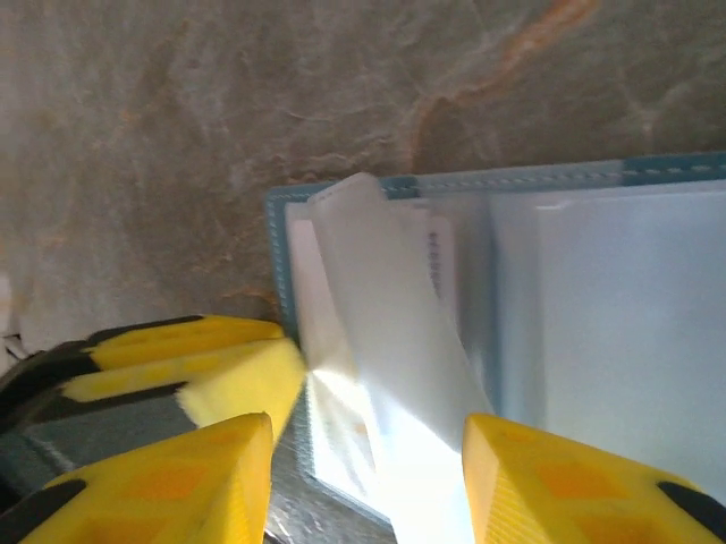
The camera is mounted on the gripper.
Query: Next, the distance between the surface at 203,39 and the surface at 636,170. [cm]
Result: 14.9 centimetres
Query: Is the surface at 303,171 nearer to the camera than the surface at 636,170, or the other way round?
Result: the surface at 636,170
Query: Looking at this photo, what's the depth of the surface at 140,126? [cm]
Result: 20.2 centimetres
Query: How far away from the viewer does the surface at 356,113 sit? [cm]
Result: 11.9 centimetres
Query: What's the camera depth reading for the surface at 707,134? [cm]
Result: 7.3 centimetres
